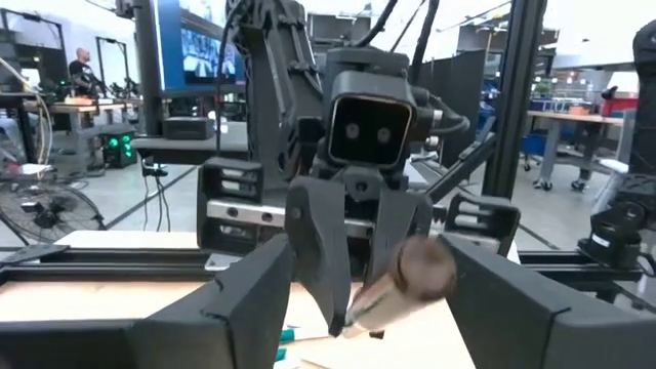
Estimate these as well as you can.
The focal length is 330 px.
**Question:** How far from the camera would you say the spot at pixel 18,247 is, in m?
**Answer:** 2.338 m

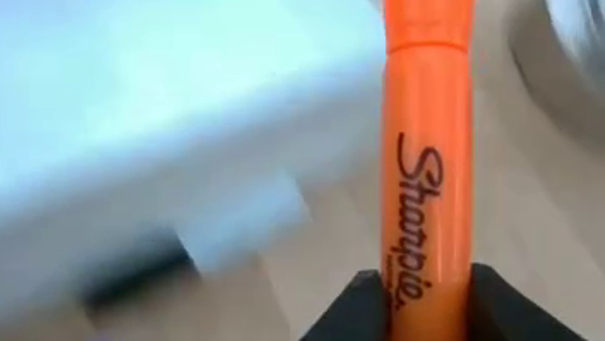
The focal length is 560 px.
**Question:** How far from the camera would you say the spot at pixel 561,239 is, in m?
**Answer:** 0.244 m

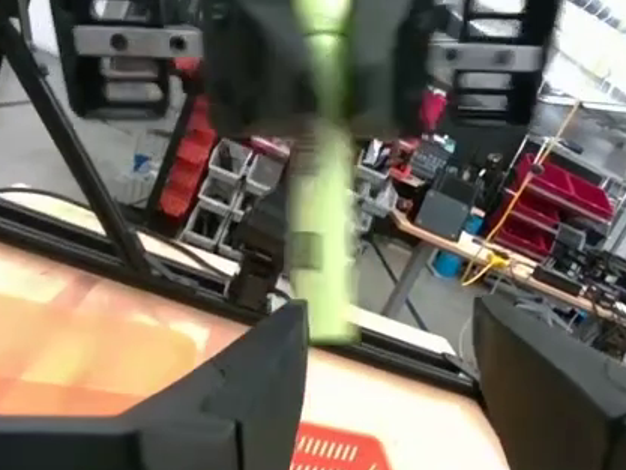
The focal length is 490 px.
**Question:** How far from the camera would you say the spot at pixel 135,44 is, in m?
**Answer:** 0.177 m

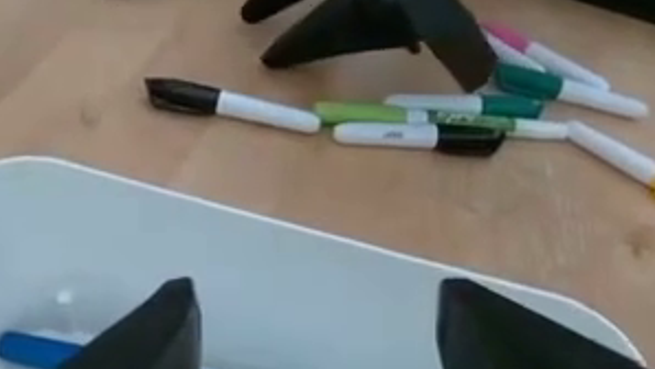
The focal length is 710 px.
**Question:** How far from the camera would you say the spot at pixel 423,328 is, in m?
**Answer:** 0.219 m

